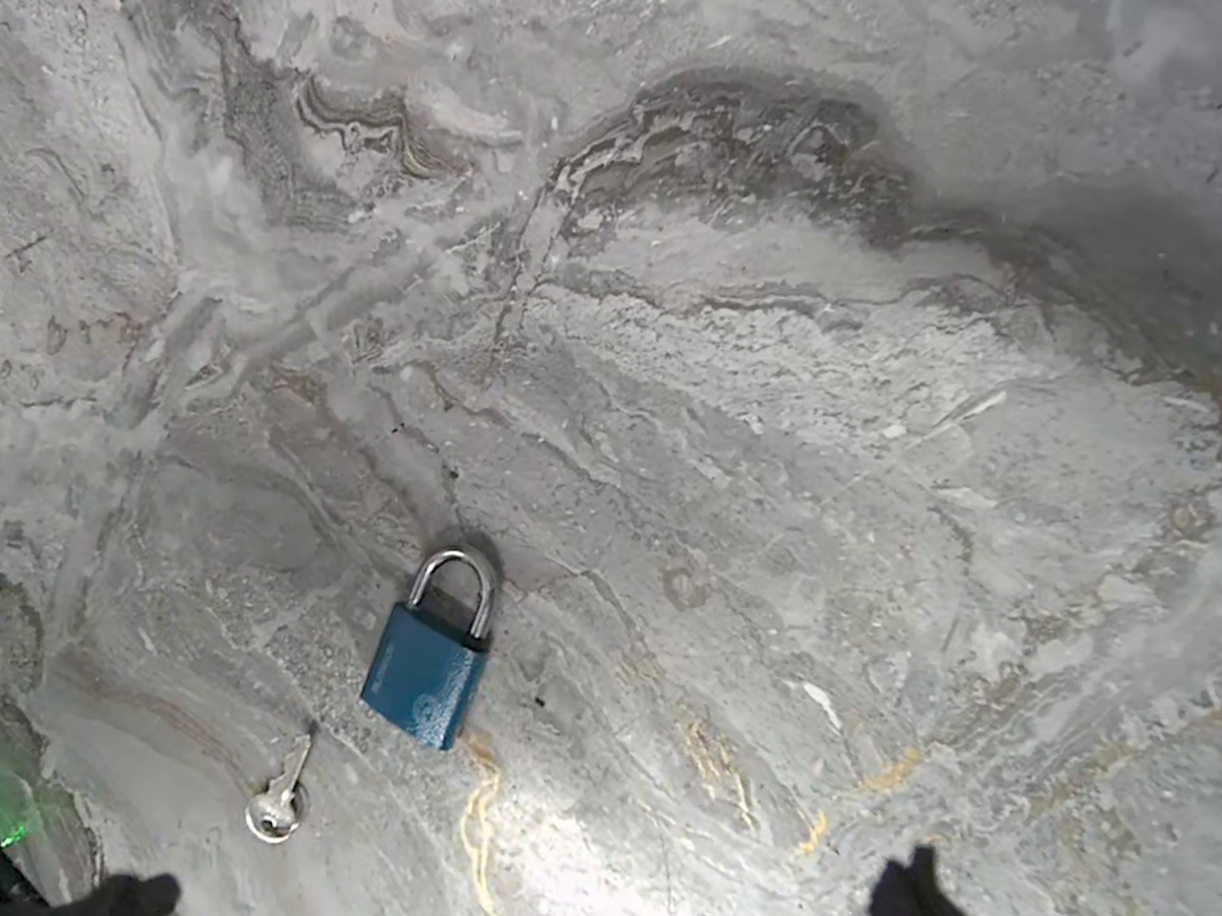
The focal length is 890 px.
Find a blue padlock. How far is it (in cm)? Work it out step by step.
Position in the image: (418, 687)
Edges: (387, 624), (483, 662)
Size in pixels = √((483 - 387)² + (662 - 624)²) = 103 px
Real size ≈ 3.6 cm
Distance = focal length × real size / size in pixels = 890 × 3.6 / 103 = 31.1 cm
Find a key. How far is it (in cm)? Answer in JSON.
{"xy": [279, 808], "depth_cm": 33.0}
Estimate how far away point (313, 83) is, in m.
0.358
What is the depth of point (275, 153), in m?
0.363
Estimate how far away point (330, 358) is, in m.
0.344
